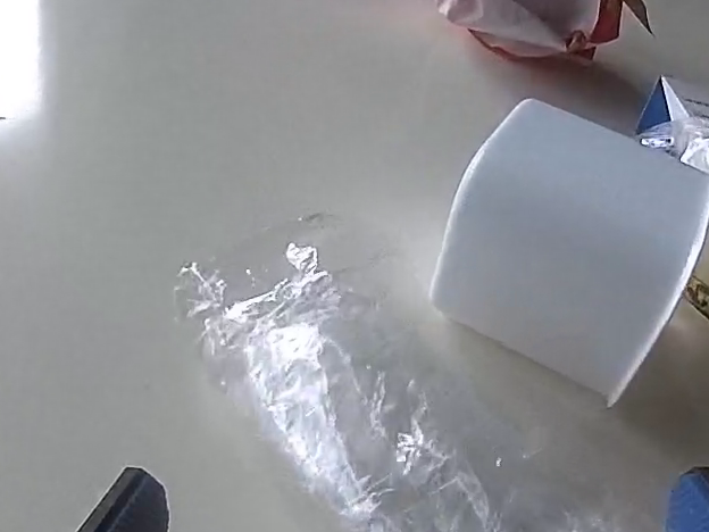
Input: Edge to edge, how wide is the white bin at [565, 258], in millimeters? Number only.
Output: 61
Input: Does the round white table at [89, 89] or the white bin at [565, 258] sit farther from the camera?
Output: round white table
